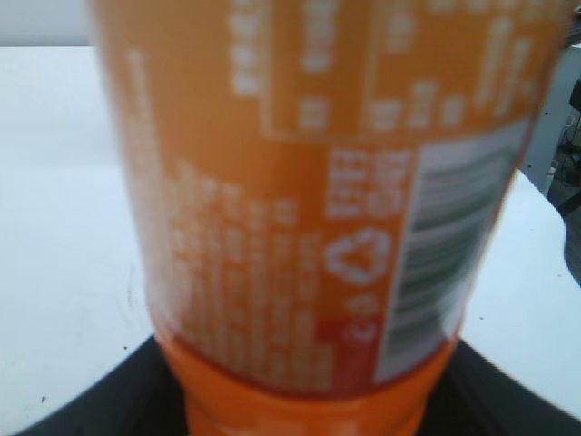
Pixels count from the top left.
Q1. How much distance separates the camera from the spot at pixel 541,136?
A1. 126.7 cm

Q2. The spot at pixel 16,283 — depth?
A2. 23.7 cm

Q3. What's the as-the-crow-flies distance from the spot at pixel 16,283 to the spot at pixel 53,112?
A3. 22.9 cm

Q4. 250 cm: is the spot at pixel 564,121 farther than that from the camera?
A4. No

